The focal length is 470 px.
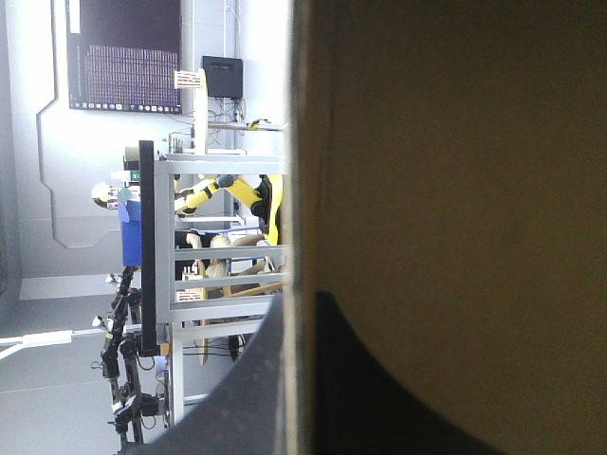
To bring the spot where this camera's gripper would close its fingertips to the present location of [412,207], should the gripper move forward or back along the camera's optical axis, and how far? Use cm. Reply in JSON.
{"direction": "forward", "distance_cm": 2.5}

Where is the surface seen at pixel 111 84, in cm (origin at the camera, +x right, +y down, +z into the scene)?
(-233.0, -147.9, 584.3)

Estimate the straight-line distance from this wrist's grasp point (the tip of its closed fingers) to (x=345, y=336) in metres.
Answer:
0.029

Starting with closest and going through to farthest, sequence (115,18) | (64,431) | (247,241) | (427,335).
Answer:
(427,335) < (64,431) < (247,241) < (115,18)

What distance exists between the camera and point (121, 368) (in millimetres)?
2134

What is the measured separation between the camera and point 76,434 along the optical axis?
12.329 ft

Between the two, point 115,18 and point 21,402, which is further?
point 115,18

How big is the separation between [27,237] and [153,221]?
16.276ft

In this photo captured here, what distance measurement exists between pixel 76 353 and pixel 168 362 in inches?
117.86

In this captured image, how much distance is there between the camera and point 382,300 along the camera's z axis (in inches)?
5.76

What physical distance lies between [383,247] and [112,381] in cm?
225.7

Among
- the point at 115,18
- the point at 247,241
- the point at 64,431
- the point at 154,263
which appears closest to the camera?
the point at 154,263

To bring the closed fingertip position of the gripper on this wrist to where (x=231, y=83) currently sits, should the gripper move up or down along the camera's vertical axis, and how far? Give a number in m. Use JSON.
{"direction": "up", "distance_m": 1.615}

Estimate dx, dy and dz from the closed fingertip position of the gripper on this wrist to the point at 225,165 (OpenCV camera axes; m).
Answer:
(-0.304, -0.189, 1.773)

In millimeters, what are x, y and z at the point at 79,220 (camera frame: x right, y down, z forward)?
(-2808, 207, 6012)

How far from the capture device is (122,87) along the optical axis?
588.5cm

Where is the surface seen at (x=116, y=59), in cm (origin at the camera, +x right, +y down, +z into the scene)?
(-225.3, -178.2, 580.0)

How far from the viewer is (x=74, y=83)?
225.15 inches

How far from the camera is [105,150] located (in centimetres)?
593.9

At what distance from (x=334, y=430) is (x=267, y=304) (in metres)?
2.016

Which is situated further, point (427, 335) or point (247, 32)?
point (247, 32)

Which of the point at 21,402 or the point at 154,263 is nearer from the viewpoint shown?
the point at 154,263

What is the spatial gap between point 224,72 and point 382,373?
6358mm

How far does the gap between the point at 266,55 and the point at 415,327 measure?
5219 millimetres

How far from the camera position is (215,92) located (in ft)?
20.113

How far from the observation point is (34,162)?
18.796 ft

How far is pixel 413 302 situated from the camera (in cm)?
14.7
